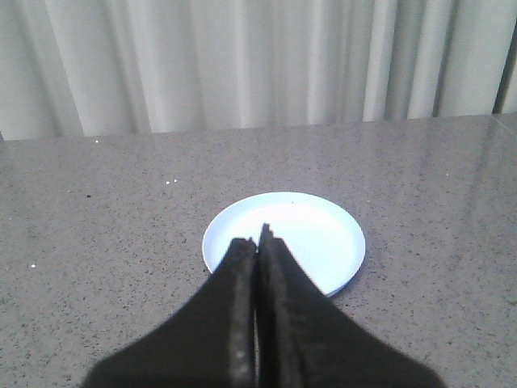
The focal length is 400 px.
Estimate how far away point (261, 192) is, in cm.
57.4
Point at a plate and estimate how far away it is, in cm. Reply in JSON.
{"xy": [324, 238], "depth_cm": 48.3}
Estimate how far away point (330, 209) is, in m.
0.51
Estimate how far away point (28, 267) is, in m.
0.47
